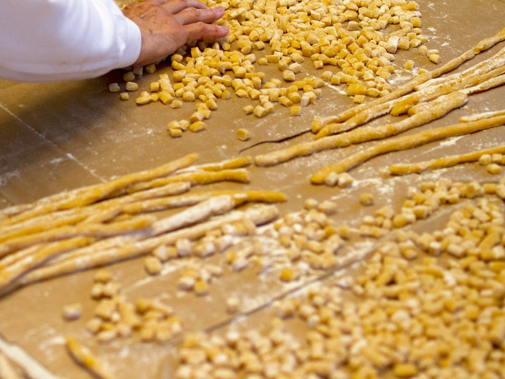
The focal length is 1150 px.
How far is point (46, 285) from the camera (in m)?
1.372
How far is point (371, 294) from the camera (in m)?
1.350
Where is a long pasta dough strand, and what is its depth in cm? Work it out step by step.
Position in the image: (363, 132)
Endpoints: (255, 164), (465, 101)
Apparent size = √((465 - 255)² + (164 - 101)²) = 219 px
True size ≈ 29.9 cm
Distance from the camera = focal length × true size / apparent size = 1150 × 29.9 / 219 = 157.0 cm
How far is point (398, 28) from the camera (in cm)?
181.1
